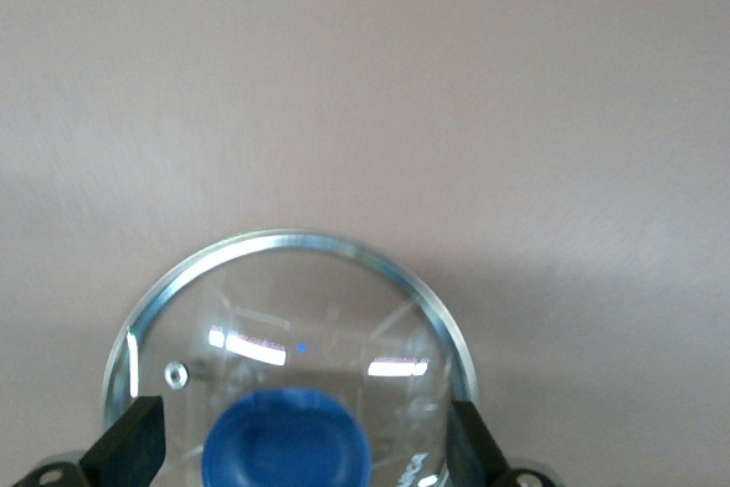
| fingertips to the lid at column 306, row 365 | 6.3 centimeters |
